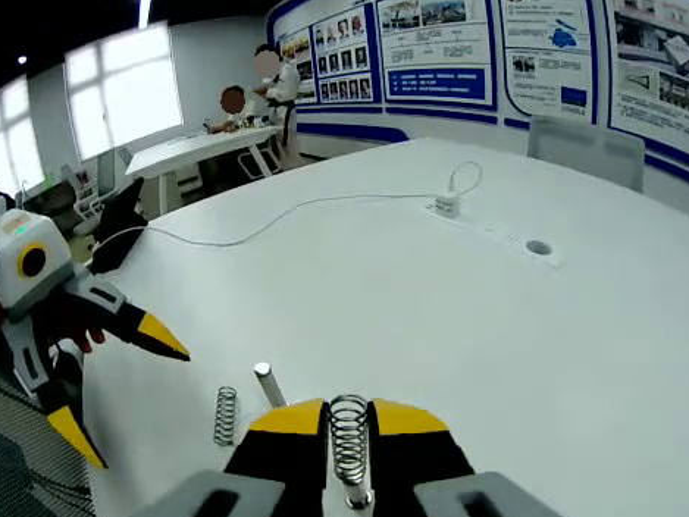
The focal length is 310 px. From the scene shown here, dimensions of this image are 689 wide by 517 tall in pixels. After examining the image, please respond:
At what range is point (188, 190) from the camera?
3.73 meters

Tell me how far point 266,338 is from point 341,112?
11.491 feet

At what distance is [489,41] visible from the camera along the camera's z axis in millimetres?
1620

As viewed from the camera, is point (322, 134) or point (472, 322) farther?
point (322, 134)

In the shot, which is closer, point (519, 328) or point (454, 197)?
point (519, 328)

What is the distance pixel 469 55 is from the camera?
180.9 cm

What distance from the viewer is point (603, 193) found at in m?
0.56

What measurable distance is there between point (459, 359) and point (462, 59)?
7.925ft

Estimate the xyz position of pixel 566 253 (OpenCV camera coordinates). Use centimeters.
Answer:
(32.3, -0.7, 36.9)

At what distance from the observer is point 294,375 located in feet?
0.85

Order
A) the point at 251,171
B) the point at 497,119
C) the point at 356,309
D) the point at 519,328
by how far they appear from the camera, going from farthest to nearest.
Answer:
the point at 251,171, the point at 497,119, the point at 356,309, the point at 519,328

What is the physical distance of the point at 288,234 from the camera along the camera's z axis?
0.50m

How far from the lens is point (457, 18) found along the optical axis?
1702mm

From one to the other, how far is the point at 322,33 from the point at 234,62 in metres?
1.58

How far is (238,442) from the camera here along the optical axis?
7.90 inches

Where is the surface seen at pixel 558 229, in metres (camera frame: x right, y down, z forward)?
(0.358, -0.047, 0.428)

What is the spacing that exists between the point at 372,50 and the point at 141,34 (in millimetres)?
3289

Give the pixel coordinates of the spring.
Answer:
(347, 435)
